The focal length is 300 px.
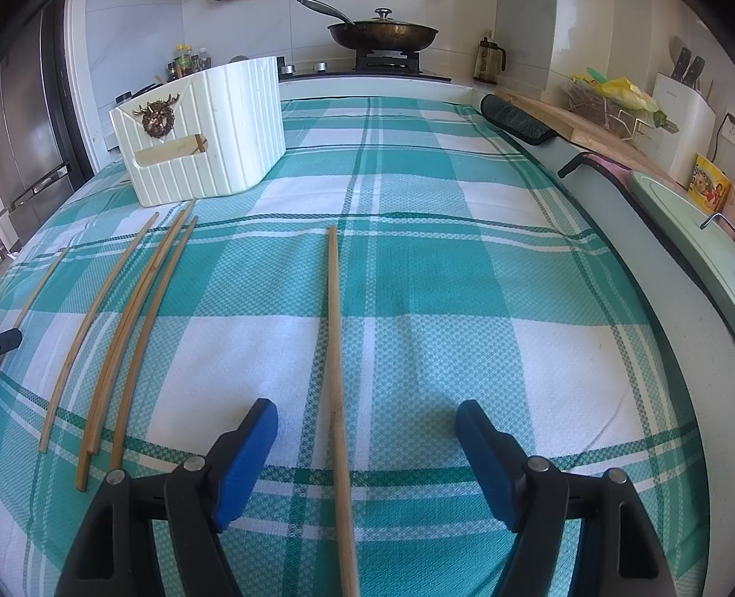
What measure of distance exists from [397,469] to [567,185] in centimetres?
29.7

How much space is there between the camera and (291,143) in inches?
13.32

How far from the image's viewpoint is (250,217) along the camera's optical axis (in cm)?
21.2

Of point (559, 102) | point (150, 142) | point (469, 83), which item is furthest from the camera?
point (469, 83)

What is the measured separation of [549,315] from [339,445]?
0.431 ft

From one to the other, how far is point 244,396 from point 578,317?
18.5 cm

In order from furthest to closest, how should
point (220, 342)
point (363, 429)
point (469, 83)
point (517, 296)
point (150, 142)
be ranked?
point (469, 83)
point (150, 142)
point (517, 296)
point (220, 342)
point (363, 429)

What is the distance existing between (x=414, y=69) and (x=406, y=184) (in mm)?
686

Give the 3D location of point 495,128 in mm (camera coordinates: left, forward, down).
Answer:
(-208, 402, -284)

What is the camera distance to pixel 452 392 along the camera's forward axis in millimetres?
120

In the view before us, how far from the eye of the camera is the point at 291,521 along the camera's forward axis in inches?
3.26

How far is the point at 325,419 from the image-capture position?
0.112m

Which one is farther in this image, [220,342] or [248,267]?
[248,267]

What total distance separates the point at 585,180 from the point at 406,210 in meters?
0.175

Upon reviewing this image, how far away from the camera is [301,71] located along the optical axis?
2.056 ft

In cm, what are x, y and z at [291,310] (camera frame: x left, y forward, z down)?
(3.9, 15.0, 0.6)

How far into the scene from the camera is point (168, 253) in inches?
7.37

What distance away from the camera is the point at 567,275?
0.559 ft

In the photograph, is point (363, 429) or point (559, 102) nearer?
point (363, 429)

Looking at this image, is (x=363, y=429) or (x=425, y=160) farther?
(x=425, y=160)

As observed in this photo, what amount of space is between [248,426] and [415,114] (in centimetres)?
53.9

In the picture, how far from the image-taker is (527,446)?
101 millimetres

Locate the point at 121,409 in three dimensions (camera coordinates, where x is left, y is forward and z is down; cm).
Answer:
(12.3, 10.3, 5.2)
